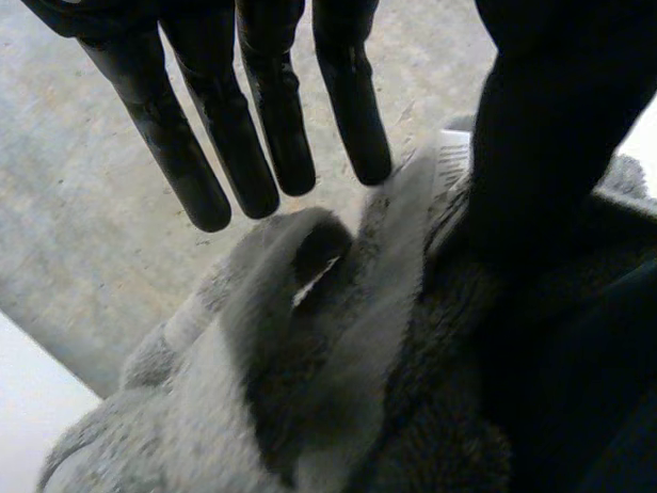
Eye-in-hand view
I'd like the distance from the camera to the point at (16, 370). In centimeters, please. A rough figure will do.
Approximately 33 cm.
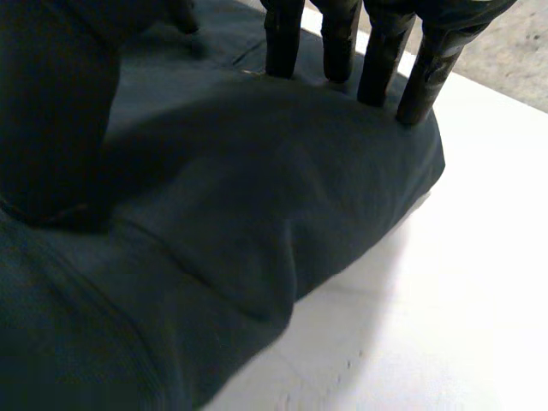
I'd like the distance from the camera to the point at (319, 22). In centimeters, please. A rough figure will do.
Approximately 55 cm.
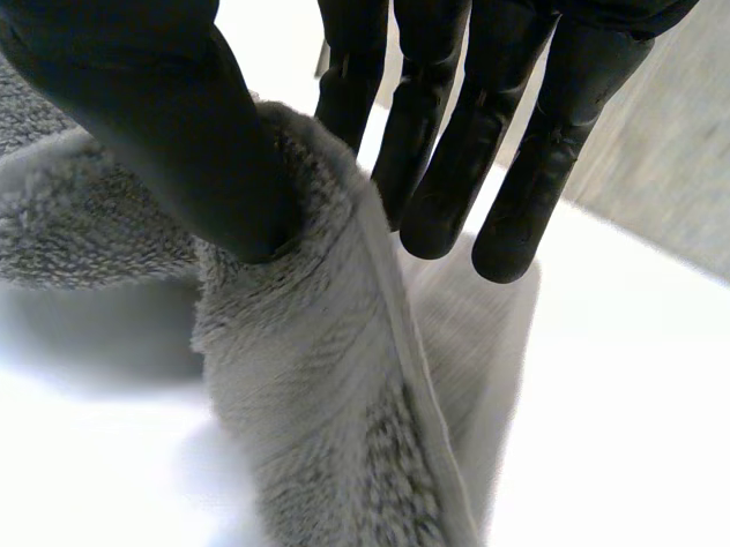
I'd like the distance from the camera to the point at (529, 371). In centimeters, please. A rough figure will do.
Approximately 25 cm.
